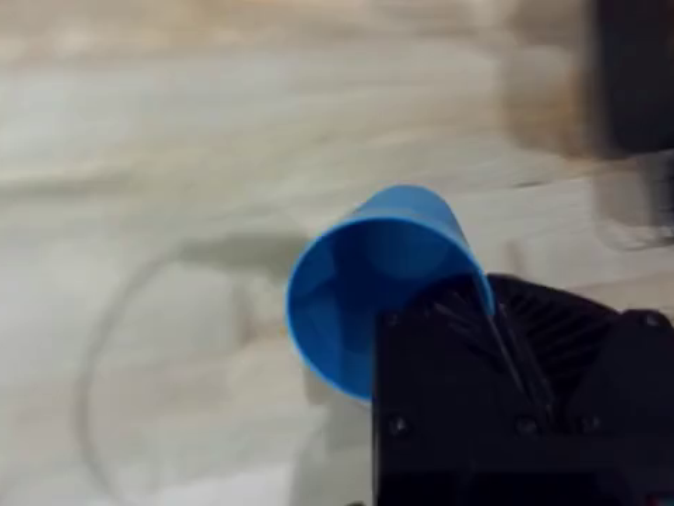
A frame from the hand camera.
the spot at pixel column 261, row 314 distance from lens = 39.5 cm
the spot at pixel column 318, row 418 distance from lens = 39.1 cm
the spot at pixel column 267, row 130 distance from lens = 41.1 cm
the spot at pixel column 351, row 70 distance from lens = 42.4 cm
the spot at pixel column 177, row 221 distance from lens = 39.6 cm
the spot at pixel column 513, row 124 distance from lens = 43.6 cm
